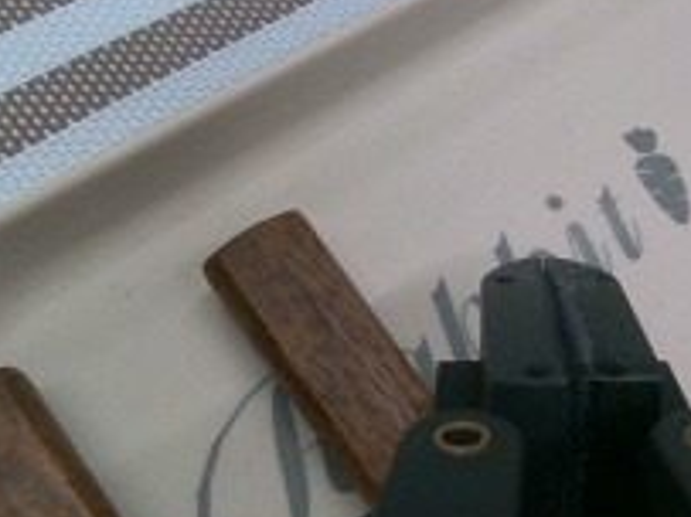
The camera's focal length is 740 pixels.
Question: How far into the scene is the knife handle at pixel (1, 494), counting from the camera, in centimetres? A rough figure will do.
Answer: Its depth is about 9 centimetres.

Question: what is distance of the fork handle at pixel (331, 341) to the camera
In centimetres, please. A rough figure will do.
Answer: Approximately 10 centimetres.

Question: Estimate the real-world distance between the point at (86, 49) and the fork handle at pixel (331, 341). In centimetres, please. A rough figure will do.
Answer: Somewhere around 7 centimetres.

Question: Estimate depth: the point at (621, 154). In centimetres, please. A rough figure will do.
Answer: 13 centimetres.

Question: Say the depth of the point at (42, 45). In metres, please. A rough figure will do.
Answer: Roughly 0.14 metres.

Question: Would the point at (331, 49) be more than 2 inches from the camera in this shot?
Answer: Yep

